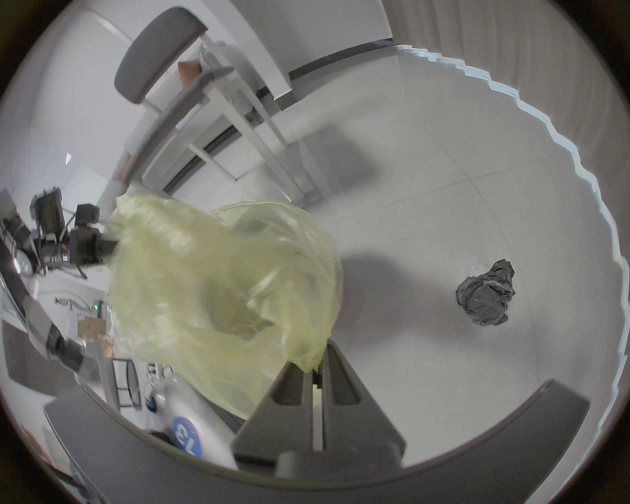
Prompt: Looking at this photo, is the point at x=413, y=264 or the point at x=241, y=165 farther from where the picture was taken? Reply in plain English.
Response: Depth comparison of the point at x=413, y=264 and the point at x=241, y=165: the farther is the point at x=241, y=165.

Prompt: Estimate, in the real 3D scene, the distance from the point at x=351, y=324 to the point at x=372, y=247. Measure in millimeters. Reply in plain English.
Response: The point at x=372, y=247 lies at a distance from the point at x=351, y=324 of about 191 mm.

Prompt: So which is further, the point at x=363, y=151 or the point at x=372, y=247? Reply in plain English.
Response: In terms of distance to the camera, between the point at x=363, y=151 and the point at x=372, y=247 the larger belongs to the point at x=363, y=151.

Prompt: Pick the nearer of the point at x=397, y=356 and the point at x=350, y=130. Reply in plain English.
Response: Of the two, the point at x=397, y=356 and the point at x=350, y=130, the one nearest the camera is the point at x=397, y=356.

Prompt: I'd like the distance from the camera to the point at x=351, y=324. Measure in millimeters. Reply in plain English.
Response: The depth of the point at x=351, y=324 is 371 mm.

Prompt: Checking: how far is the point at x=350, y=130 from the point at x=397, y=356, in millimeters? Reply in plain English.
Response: The distance from the point at x=350, y=130 to the point at x=397, y=356 is 773 mm.

